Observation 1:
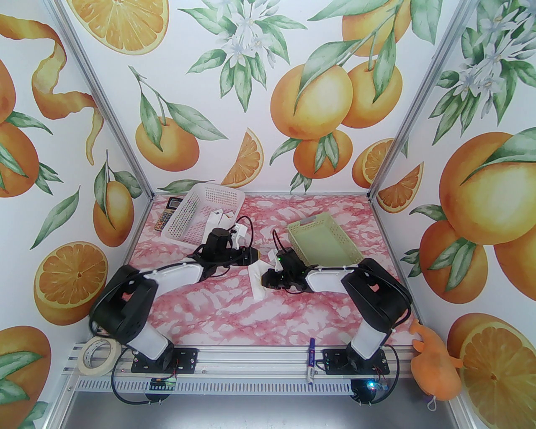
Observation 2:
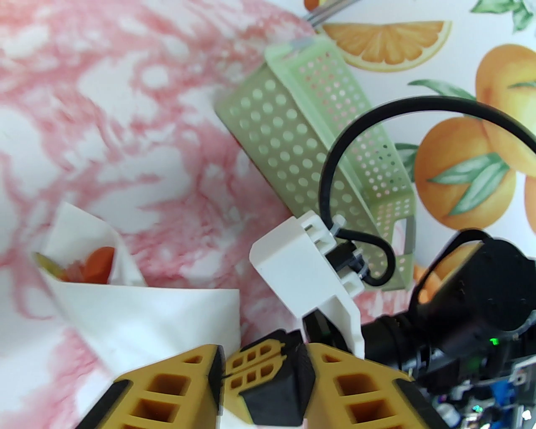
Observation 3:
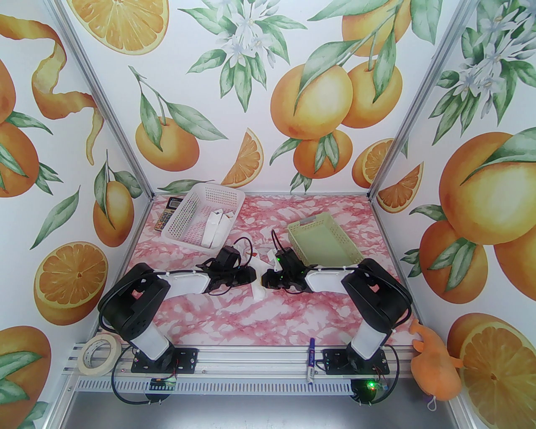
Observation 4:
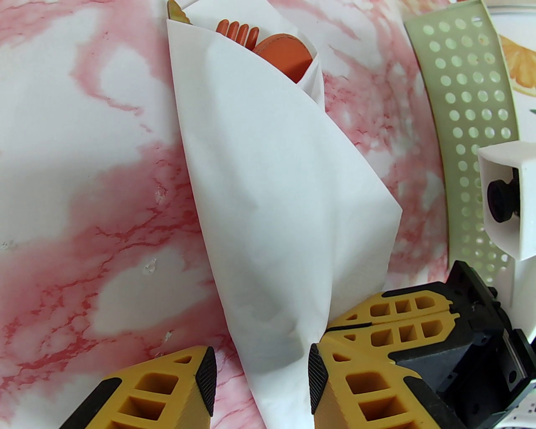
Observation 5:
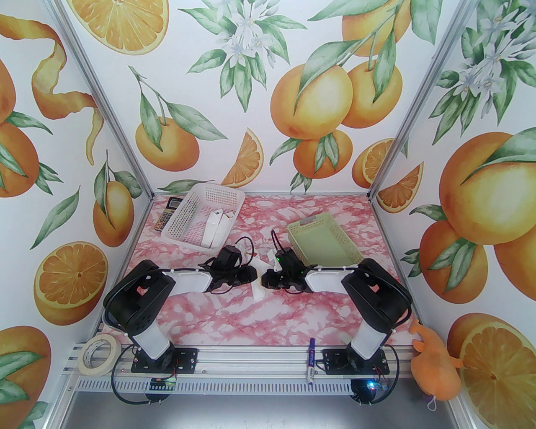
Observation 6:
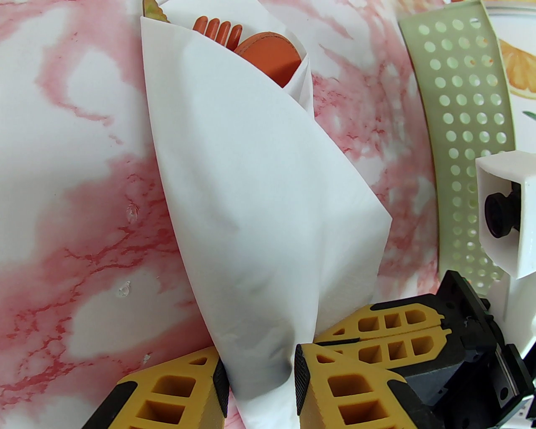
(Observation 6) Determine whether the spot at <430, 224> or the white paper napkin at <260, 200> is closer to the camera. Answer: The white paper napkin at <260, 200>
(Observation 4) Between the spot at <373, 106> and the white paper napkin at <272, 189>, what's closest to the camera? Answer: The white paper napkin at <272, 189>
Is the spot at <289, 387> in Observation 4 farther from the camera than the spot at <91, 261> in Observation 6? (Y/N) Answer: Y
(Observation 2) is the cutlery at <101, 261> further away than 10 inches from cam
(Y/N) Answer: N
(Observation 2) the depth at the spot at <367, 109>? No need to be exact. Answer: 14 inches
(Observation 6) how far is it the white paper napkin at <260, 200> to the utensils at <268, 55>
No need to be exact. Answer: 2 inches
